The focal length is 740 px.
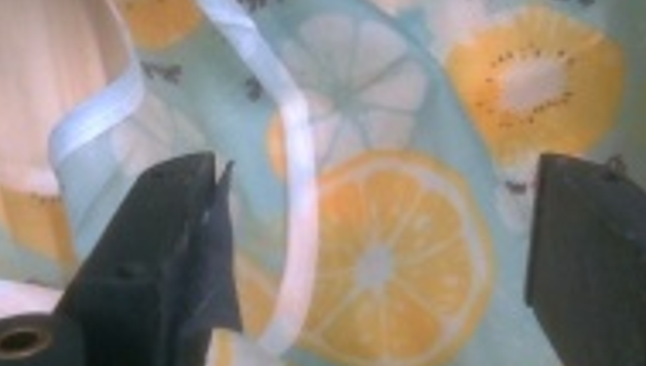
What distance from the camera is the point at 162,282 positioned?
0.070 meters

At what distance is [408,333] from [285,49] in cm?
7.3

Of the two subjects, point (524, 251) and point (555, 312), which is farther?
point (524, 251)

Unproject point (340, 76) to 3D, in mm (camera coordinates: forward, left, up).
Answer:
(178, -4, 26)

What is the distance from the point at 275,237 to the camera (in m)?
0.179

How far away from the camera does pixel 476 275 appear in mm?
178

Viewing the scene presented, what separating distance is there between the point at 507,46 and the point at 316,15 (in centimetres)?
5.8

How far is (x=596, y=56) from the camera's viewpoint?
19.7cm

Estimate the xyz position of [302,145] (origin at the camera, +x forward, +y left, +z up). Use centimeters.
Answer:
(17.6, 0.5, 0.9)

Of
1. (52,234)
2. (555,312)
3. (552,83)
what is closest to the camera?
(555,312)

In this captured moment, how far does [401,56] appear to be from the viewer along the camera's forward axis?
178 mm

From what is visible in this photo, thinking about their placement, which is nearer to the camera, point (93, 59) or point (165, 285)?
point (165, 285)

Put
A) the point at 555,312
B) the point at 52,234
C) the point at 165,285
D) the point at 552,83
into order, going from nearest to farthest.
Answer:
the point at 165,285 < the point at 555,312 < the point at 52,234 < the point at 552,83

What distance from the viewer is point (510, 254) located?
0.179m

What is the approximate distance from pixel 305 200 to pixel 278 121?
0.020m

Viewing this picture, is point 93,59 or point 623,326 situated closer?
point 623,326

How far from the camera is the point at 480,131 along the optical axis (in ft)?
0.621

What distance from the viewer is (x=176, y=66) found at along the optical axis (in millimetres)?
185

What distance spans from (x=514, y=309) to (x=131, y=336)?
123 millimetres

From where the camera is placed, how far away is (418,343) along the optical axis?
0.171 metres

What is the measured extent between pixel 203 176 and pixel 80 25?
0.114m

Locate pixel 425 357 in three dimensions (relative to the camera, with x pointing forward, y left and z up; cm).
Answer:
(17.0, -2.3, -3.9)

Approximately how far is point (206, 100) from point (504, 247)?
0.081 metres
